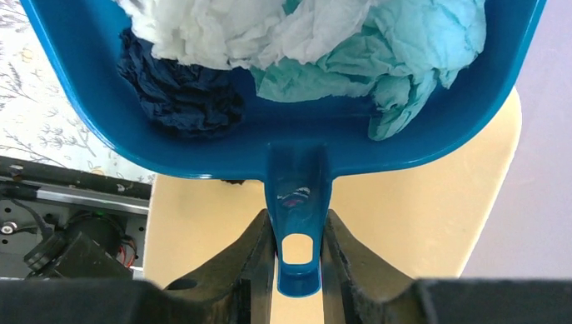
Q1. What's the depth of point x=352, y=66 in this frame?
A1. approx. 10.1 cm

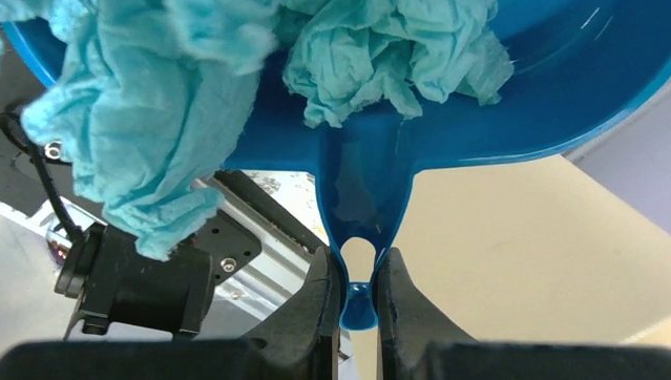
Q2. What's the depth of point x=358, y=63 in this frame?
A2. approx. 8.8 cm

